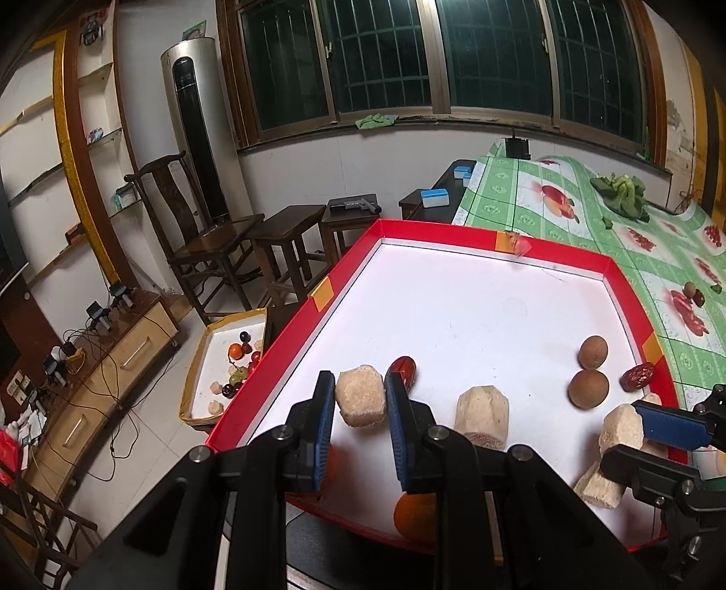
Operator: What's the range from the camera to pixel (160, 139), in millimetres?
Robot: 1143 mm, roughly.
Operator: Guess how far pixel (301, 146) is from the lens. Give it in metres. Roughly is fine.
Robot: 1.44 m or so.
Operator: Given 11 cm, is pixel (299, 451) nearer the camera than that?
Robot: yes
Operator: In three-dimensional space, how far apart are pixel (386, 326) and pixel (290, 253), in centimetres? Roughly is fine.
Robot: I get 106 cm.
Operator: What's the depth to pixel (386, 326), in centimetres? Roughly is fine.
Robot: Maybe 20 cm.
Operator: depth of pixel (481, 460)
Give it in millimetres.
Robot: Roughly 68 mm.
